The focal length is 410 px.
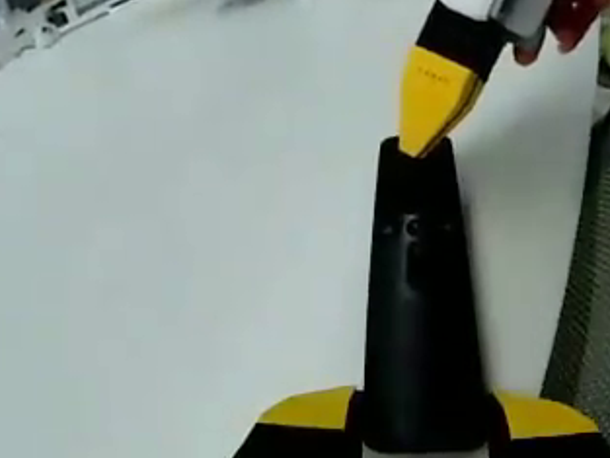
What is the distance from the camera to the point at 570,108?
21.4cm

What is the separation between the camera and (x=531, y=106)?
222mm

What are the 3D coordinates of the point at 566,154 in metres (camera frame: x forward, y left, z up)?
(0.185, -0.138, 0.039)

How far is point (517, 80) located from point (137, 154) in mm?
275

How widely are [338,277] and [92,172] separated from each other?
211 millimetres

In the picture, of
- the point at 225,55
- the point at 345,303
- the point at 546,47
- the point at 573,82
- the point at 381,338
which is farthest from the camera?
the point at 225,55

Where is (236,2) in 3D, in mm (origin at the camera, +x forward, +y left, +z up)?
(519, 116, 308)

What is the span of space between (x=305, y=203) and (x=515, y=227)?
100 mm

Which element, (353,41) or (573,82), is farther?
(353,41)

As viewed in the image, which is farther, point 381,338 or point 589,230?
point 589,230

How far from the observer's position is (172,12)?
0.57 metres

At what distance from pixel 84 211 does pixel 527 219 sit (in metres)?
0.26

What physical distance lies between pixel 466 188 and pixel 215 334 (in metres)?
0.13

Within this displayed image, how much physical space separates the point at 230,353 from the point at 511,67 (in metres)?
0.27

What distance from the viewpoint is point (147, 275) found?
0.19m

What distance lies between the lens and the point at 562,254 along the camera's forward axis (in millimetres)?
147

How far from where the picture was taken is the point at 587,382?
0.412ft

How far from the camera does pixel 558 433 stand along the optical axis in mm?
71

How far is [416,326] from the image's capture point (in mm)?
120

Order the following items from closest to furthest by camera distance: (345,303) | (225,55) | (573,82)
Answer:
1. (345,303)
2. (573,82)
3. (225,55)

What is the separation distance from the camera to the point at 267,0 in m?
0.49

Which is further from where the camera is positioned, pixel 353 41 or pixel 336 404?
pixel 353 41

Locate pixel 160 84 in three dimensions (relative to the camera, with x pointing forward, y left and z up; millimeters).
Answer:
(355, 143, 126)
